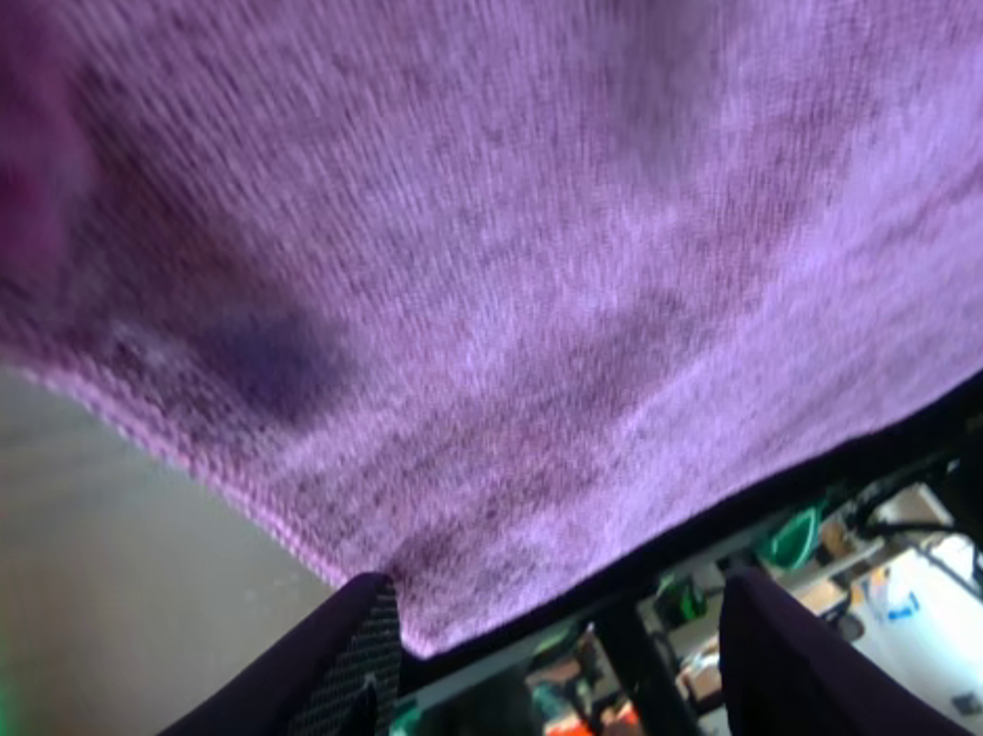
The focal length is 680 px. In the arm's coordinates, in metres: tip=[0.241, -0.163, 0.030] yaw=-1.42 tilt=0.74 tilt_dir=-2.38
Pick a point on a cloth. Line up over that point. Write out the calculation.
Cloth: pixel (488, 258)
Where the gripper would land: (440, 395)
Error right in the picture ≈ 0.012 m
Error up in the picture ≈ 0.025 m
Picture right, in the arm's axes = (cos(yaw), sin(yaw)) = (cos(-1.42), sin(-1.42)) = (0.150, -0.989)
Picture up, in the arm's axes = (-sin(yaw), cos(yaw)) = (0.989, 0.150)
Move = error right × picture right + error up × picture up = 0.012 × (0.150, -0.989) + 0.025 × (0.989, 0.150) = (0.027, -0.008) m
New position = tip + move = (0.241, -0.163) + (0.027, -0.008) = (0.268, -0.171) m
Distance to move = √(0.027² + (-0.008)²) = 0.028 m
Lined up before moving (within 0.02 m)? 0.028 ≥ 0.02, so no
